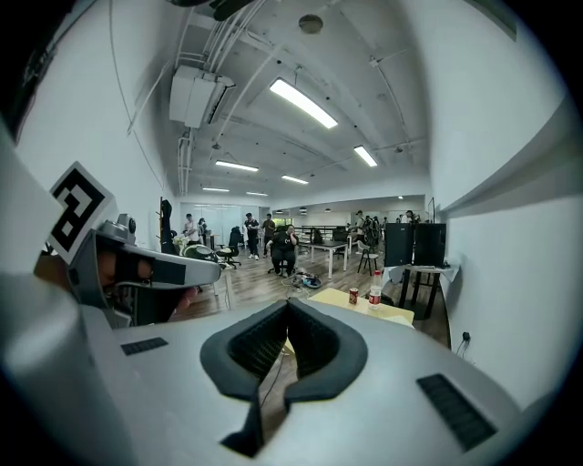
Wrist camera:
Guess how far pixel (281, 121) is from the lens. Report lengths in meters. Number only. 2.533
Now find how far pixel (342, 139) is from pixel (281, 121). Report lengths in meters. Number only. 1.634
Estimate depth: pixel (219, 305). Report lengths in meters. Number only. 1.840
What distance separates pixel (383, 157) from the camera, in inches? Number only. 129.8
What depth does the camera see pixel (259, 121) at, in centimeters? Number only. 250.5
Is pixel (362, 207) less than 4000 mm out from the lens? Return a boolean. False
